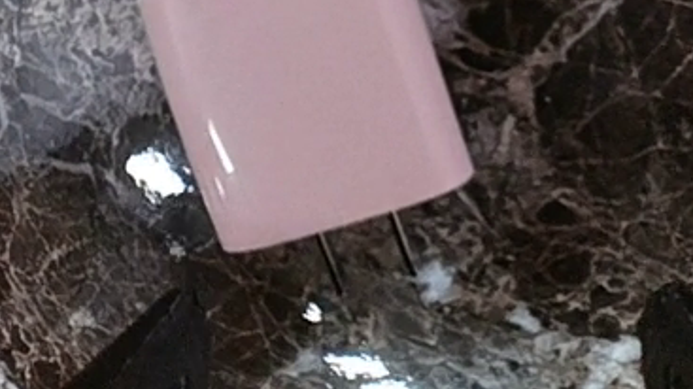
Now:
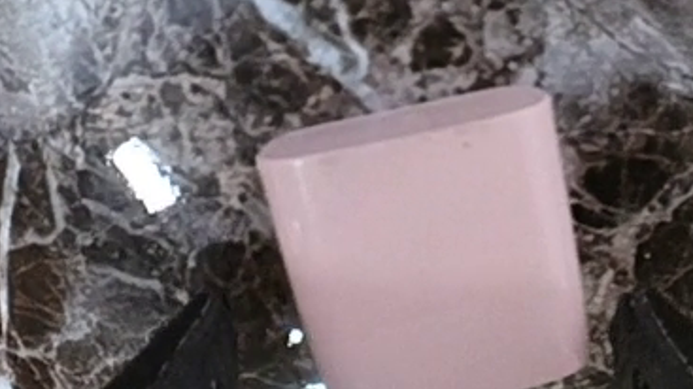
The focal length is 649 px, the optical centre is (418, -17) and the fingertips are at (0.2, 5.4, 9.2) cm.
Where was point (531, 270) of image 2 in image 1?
[382, 69]
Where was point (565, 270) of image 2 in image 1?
[421, 71]
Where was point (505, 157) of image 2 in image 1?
out of view
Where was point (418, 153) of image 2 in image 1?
out of view
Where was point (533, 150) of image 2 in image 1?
out of view
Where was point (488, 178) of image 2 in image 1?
out of view
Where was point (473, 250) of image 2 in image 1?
[325, 54]
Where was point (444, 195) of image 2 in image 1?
[291, 3]
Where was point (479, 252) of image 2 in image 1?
[331, 56]
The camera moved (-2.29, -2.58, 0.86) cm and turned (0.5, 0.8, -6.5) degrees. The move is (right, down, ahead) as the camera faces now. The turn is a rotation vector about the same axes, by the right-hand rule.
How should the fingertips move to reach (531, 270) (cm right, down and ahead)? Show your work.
Match in image 1: (382, 69)
Lens distortion: too large to triangulate
Estimated depth ≈ 8.1 cm
Right of the camera ≈ 1.5 cm
Down from the camera ≈ 3.9 cm
From the fingertips = (right, down, depth) - fingertips = (1.5, 3.9, 8.1) - (0.2, 5.4, 9.2) = (1.3, -1.5, -1.1) cm
Between the fingers? no
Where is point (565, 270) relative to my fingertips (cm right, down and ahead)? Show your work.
Match in image 1: (421, 71)
Lens distortion: too large to triangulate
Estimated depth ≈ 8.2 cm
Right of the camera ≈ 2.0 cm
Down from the camera ≈ 4.0 cm
From the fingertips = (right, down, depth) - fingertips = (2.0, 4.0, 8.2) - (0.2, 5.4, 9.2) = (1.8, -1.4, -1.0) cm
Between the fingers? maybe
